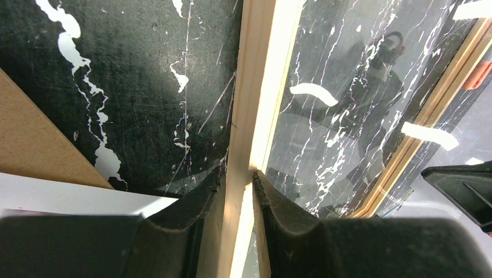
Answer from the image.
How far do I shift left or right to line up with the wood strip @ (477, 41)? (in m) 0.287 m right
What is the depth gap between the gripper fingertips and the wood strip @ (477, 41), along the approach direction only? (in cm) 20.3 cm
